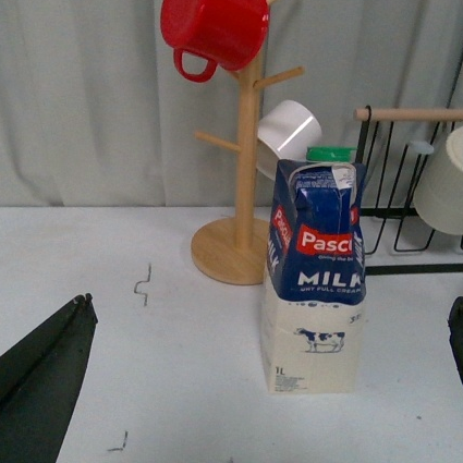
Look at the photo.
(1) Measured from the gripper's fingertips, which is farther: the cup or the wooden mug tree?
Solution: The wooden mug tree
(2) Where is the white mug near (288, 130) vertically in the frame compared to the wooden mug tree, up or down?
Solution: Up
(3) Is the white mug positioned on the right or on the left of the cup, as seen in the image?
Solution: Right
(4) fingertips past the white mug after moving the gripper 18 cm forward?
Solution: No
